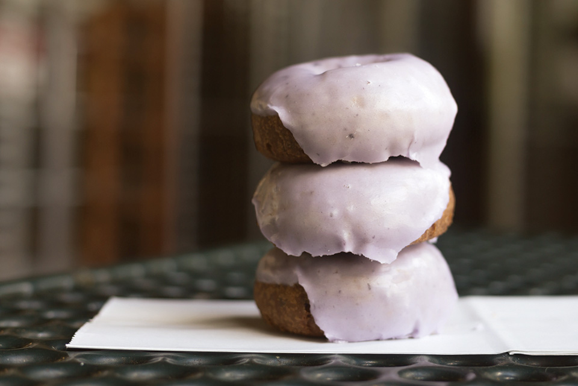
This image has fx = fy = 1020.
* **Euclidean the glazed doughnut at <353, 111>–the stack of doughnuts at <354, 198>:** 3.5 centimeters
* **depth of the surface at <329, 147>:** 42.0 centimeters
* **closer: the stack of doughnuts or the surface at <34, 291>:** the stack of doughnuts
